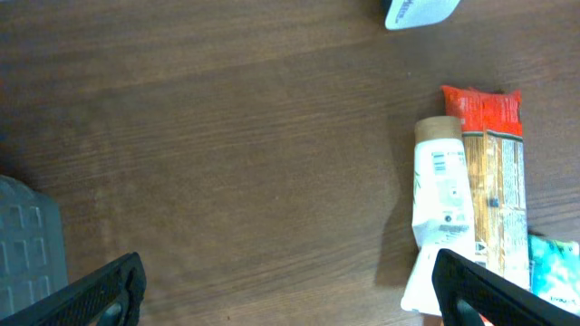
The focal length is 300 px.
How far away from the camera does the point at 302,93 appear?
1.203 feet

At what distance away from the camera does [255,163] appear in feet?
1.151

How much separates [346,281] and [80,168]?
336 millimetres

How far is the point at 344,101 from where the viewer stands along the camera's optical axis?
1.202 feet

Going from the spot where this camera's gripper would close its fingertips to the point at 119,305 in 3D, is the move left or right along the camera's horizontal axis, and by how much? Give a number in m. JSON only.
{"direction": "left", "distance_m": 0.050}

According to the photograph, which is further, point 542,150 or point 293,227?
point 542,150

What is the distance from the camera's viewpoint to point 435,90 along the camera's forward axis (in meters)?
0.372

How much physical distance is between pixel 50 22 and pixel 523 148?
2.034 feet

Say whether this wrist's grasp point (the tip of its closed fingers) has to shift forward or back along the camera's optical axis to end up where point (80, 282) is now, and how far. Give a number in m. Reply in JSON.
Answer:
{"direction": "back", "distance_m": 0.020}

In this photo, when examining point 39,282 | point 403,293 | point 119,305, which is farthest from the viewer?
point 403,293

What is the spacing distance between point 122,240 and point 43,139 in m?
0.157

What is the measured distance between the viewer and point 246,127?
35.8 centimetres

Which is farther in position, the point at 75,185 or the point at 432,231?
the point at 75,185

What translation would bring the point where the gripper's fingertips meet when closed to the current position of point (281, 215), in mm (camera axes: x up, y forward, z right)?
(-27, 246, -11)

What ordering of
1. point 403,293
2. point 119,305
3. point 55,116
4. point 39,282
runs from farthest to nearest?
point 55,116
point 403,293
point 39,282
point 119,305

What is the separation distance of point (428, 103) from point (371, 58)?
92 mm

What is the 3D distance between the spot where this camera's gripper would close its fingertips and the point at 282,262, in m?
0.250

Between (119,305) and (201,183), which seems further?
(201,183)

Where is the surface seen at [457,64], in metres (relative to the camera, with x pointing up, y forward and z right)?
(0.129, 0.379, 0.215)

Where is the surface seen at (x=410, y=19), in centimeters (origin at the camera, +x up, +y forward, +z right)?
(18.3, 37.1, 15.2)

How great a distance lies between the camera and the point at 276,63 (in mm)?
372

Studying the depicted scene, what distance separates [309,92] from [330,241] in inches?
7.14

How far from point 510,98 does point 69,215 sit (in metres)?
0.533

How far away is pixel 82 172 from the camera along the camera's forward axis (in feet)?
1.125

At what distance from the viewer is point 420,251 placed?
0.314 meters

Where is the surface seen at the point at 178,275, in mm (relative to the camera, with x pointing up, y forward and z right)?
(-125, 327, -127)

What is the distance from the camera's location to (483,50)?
38.3cm
